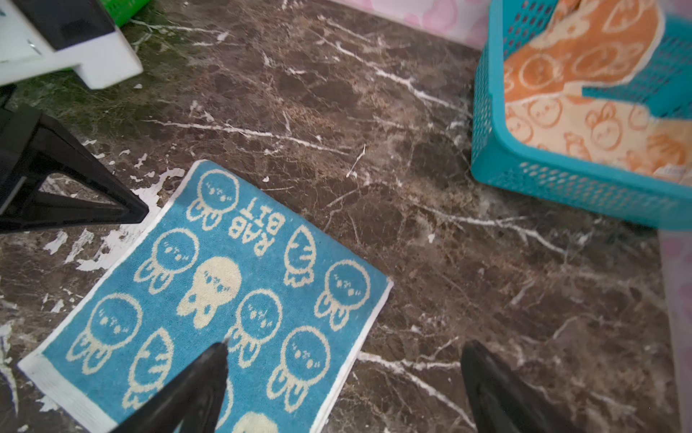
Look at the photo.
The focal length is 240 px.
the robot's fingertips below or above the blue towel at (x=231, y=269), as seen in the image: below
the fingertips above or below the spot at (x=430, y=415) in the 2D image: above
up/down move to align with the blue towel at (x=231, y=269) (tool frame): 82 millimeters down
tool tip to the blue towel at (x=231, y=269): 213 millimeters
